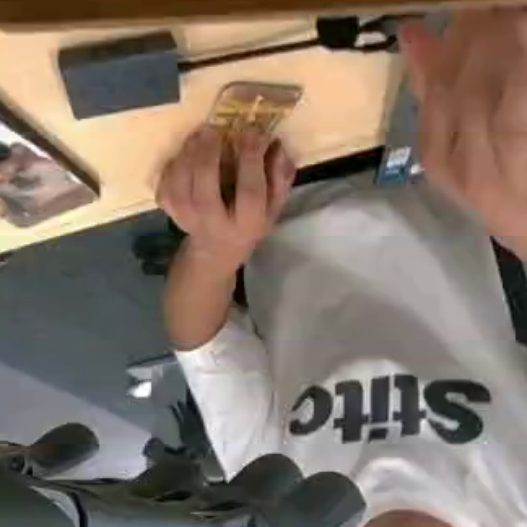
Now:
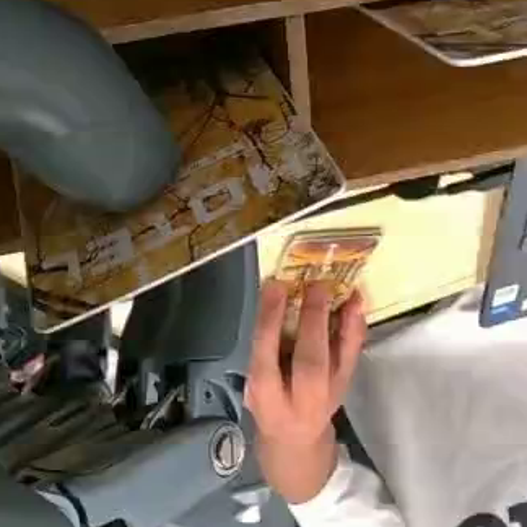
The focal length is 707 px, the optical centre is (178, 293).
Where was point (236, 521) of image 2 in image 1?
[131, 396]
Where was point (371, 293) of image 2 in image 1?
[291, 144]
